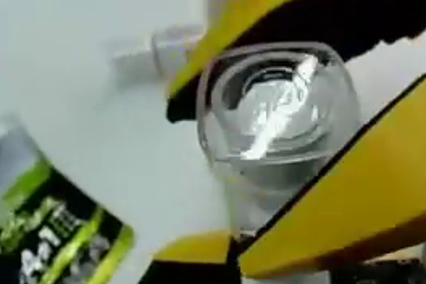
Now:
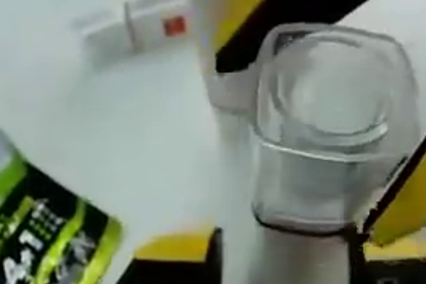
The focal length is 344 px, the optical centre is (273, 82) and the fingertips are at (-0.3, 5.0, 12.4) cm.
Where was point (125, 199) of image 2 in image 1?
[137, 208]
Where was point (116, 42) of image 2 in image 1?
[142, 67]
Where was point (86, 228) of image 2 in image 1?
[101, 231]
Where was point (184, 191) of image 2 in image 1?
[189, 204]
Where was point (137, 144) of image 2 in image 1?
[154, 162]
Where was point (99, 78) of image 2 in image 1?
[123, 97]
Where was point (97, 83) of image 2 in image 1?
[121, 101]
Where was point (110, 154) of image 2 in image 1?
[128, 168]
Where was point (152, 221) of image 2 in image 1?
[159, 231]
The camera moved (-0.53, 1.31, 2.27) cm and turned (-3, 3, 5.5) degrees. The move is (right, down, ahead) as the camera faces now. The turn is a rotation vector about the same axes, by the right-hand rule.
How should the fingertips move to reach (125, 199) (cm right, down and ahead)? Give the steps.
Same point in image 1: (137, 208)
Lens distortion: too large to triangulate
Depth by eye ~ 15.9 cm
Right of the camera ~ -7.7 cm
Down from the camera ~ 6.0 cm
Offset = (right, down, depth) - fingertips = (-7.7, 6.0, 15.9) - (-0.3, 5.0, 12.4) = (-7.4, 1.0, 3.5) cm
Between the fingers? no
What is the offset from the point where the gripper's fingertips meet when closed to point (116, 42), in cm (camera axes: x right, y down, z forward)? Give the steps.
Same point in image 1: (142, 67)
Lens distortion: too large to triangulate
Depth by eye ~ 21.4 cm
Right of the camera ~ -10.6 cm
Down from the camera ~ -2.7 cm
Offset = (right, down, depth) - fingertips = (-10.6, -2.7, 21.4) - (-0.3, 5.0, 12.4) = (-10.3, -7.7, 9.0) cm
Between the fingers? no
